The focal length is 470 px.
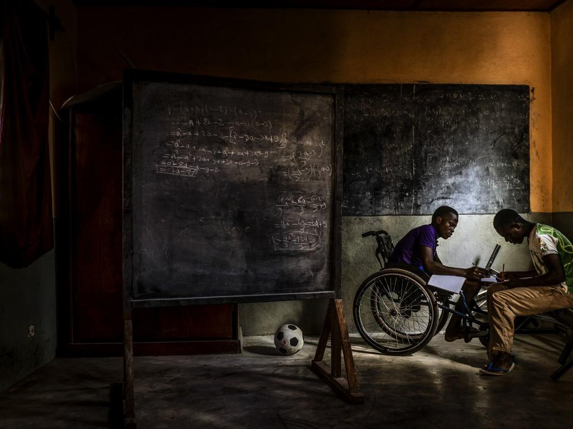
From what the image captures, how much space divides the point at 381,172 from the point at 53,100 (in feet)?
10.4

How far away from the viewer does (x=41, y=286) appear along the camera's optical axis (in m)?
3.81

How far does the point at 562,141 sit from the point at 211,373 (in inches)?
162

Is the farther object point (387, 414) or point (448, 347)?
point (448, 347)

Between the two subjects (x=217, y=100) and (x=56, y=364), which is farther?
(x=56, y=364)

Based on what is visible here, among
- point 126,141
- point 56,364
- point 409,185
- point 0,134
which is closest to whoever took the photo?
point 126,141

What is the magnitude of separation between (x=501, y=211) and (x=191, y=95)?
2.57m

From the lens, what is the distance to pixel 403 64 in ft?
15.9

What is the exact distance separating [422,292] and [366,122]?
6.07 ft

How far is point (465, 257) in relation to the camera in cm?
482

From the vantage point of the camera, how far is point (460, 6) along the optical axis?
479 centimetres

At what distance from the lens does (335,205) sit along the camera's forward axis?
10.0ft

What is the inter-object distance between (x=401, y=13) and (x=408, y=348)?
3369 millimetres

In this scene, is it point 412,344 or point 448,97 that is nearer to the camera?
point 412,344

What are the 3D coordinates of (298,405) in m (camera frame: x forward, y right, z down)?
(2.93, 0.07, 1.20)

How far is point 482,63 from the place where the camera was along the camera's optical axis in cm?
488

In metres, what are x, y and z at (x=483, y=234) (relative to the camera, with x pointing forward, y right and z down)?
(4.84, 2.05, 0.21)

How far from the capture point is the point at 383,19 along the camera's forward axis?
15.9 feet

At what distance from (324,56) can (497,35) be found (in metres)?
1.85

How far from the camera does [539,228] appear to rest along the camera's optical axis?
143 inches

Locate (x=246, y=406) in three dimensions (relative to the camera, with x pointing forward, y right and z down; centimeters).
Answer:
(290, -25, 120)

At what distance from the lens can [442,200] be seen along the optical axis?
15.8 feet

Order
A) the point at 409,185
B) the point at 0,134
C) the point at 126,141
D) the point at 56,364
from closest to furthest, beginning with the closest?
1. the point at 126,141
2. the point at 0,134
3. the point at 56,364
4. the point at 409,185
